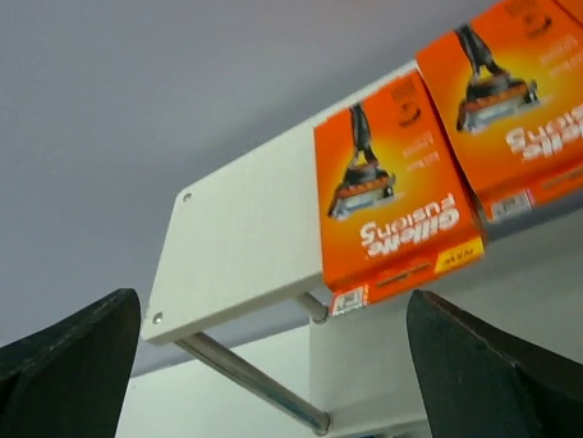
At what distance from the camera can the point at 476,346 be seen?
9.5cm

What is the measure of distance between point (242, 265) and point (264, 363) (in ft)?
1.466

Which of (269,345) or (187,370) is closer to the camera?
(269,345)

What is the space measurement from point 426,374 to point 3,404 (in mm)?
95

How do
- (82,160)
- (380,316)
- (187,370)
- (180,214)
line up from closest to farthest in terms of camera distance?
(180,214) < (82,160) < (380,316) < (187,370)

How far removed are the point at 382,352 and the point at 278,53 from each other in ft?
1.250

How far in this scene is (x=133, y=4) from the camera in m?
0.462

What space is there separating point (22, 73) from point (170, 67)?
15.8 centimetres

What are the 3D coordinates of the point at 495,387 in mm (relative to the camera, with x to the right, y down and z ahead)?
(35, 29, 86)

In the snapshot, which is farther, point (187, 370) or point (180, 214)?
point (187, 370)

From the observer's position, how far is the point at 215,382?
869 millimetres

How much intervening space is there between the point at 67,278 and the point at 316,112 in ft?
1.620

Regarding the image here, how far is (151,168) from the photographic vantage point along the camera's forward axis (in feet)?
1.993

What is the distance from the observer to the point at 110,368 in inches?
4.70

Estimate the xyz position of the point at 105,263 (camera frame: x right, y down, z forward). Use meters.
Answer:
(-0.280, 0.066, 0.747)

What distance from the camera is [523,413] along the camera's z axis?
3.00 inches

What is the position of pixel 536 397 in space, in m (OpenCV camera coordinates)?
(0.035, 0.026, 0.073)

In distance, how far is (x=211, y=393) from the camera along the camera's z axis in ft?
2.815

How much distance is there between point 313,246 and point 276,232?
0.050m

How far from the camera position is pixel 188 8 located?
46.4 cm

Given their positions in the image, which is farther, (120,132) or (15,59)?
(120,132)

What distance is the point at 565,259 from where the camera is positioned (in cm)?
56.9

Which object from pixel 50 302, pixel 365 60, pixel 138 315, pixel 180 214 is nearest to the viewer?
pixel 138 315
